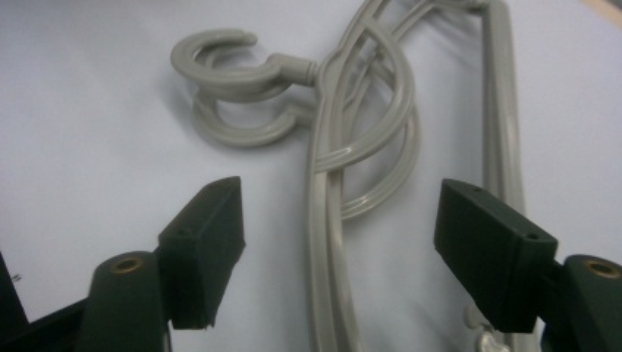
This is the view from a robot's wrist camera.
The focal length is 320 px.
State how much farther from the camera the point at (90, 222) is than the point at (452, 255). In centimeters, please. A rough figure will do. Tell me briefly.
Approximately 6 centimetres.

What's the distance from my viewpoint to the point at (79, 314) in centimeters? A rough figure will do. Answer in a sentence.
The point at (79, 314) sits about 6 centimetres away.

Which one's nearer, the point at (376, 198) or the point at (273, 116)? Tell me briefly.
Closer: the point at (376, 198)

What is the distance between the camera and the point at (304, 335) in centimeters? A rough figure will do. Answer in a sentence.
I'd say 14 centimetres.

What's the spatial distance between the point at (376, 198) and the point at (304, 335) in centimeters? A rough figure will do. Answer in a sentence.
I get 7 centimetres.

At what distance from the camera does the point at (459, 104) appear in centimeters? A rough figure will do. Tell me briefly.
Maybe 23 centimetres.

